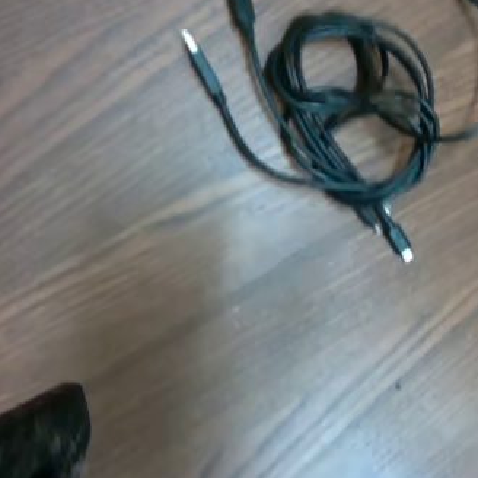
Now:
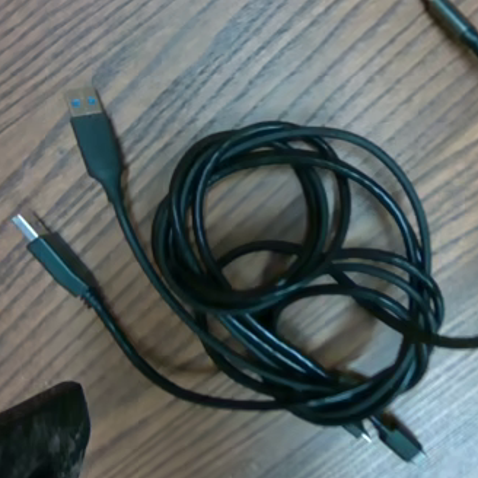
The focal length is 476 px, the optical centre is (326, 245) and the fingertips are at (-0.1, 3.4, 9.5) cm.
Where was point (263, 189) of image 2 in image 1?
[332, 57]
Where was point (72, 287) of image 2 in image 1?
[210, 86]
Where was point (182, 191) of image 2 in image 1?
[292, 38]
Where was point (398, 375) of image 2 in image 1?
[404, 175]
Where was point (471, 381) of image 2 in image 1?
[446, 211]
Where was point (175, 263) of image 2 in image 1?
[283, 77]
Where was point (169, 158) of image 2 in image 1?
[279, 25]
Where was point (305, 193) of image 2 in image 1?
[357, 60]
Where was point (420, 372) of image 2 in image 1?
[421, 173]
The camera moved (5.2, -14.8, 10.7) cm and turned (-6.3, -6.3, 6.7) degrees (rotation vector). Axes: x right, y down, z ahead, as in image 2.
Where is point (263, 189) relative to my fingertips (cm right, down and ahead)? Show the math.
Match in image 1: (332, 57)
Lens distortion: small
Without the rotation = (332, 57) rotated by (6.3, 6.3, -6.7) degrees = (360, -10)
Shift in y = -10 - 189 = -199 px
Pixels from centre = -10 - 245 = -255 px
Depth = (focal length · move down - pixels from centre · move ahead) / shift = (476 · (-14.8) - (-255) · 10.7) / (-199) = (-7044.8 - (-2728.5)) / (-199) = -4316.3 / (-199) = 21.7 cm
Right of the camera = (x - centre x) · depth / focal length = (263 - 326) · 21.7 / 476 = -2.9 cm
Down from the camera = (y - centre y) · depth / focal length = (189 - 245) · 21.7 / 476 = -2.6 cm
Offset = (right, down, depth) - fingertips = (-2.9, -2.6, 21.7) - (-0.1, 3.4, 9.5) = (-2.8, -6.0, 12.2) cm
Between the fingers? no
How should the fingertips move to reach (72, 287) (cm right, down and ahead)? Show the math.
Match in image 1: (210, 86)
Lens distortion: small
Without the rotation = (210, 86) rotated by (6.3, 6.3, -6.7) degrees = (239, 42)
Shift in y = 42 - 287 = -245 px
Pixels from centre = 42 - 245 = -203 px
Depth = (focal length · move down - pixels from centre · move ahead) / shift = (476 · (-14.8) - (-203) · 10.7) / (-245) = (-7044.8 - (-2172.1)) / (-245) = -4872.7 / (-245) = 19.9 cm
Right of the camera = (x - centre x) · depth / focal length = (72 - 326) · 19.9 / 476 = -10.6 cm
Down from the camera = (y - centre y) · depth / focal length = (287 - 245) · 19.9 / 476 = 1.8 cm
Offset = (right, down, depth) - fingertips = (-10.6, 1.8, 19.9) - (-0.1, 3.4, 9.5) = (-10.5, -1.6, 10.4) cm
Between the fingers? no
